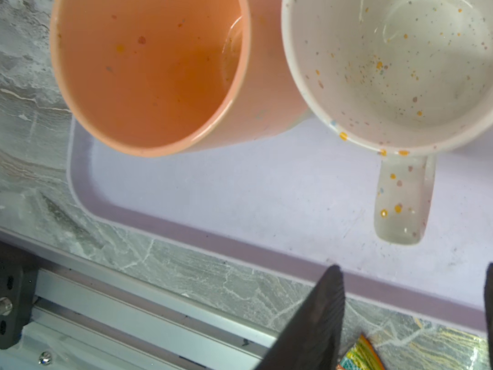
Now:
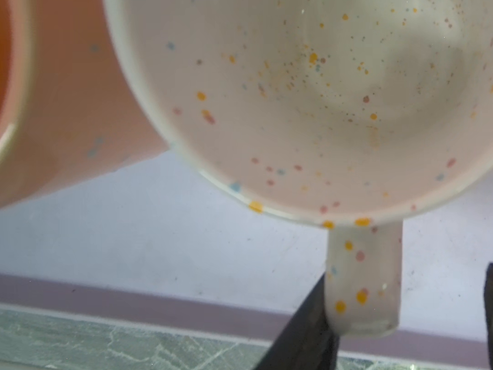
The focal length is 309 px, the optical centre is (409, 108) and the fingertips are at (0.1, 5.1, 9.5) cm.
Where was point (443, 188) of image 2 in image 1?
[455, 138]
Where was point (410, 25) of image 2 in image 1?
[454, 45]
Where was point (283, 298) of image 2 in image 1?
[350, 260]
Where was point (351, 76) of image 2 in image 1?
[405, 81]
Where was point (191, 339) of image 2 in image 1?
[281, 287]
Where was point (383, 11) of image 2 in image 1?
[434, 34]
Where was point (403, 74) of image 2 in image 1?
[445, 82]
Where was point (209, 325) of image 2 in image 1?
[296, 273]
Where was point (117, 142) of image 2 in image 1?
[268, 115]
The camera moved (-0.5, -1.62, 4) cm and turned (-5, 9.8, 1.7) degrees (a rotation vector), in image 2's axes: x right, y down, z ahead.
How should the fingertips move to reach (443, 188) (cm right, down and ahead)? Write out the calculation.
Same point in image 1: (455, 138)
Lens distortion: small
Without the rotation = (455, 138) rotated by (5, -9.8, -1.7) degrees = (402, 110)
Disparity in y = 110 − 188 = -78 px
Pixels from centre = 110 − 108 = 2 px
Depth = (focal length × move down − pixels from centre × move ahead) / disparity = (309 × (-1.62) − 2 × 4) / (-78) = (-500.58 − 8) / (-78) = -508.58 / (-78) = 6.5 cm
Right of the camera = (x − centre x) × depth / focal length = (443 − 409) × 6.5 / 309 = 0.7 cm
Down from the camera = (y − centre y) × depth / focal length = (188 − 108) × 6.5 / 309 = 1.7 cm
Offset = (right, down, depth) − fingertips = (0.7, 1.7, 6.5) − (0.1, 5.1, 9.5) = (0.6, -3.4, -3.0) cm
Would closing now pinch that exact spot? no
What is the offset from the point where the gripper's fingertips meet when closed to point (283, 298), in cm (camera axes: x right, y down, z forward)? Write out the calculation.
Same point in image 1: (350, 260)
Lens distortion: small
Without the rotation = (350, 260) rotated by (5, -9.8, -1.7) degrees = (301, 236)
Disparity in y = 236 − 298 = -62 px
Pixels from centre = 236 − 108 = 128 px
Depth = (focal length × move down − pixels from centre × move ahead) / disparity = (309 × (-1.62) − 128 × 4) / (-62) = (-500.58 − 512) / (-62) = -1012.58 / (-62) = 16.3 cm
Right of the camera ≈ -6.7 cm
Down from the camera ≈ 9.4 cm
Offset = (right, down, depth) − fingertips = (-6.7, 9.4, 16.3) − (0.1, 5.1, 9.5) = (-6.8, 4.3, 6.8) cm
Would closing now pinch that exact spot? no
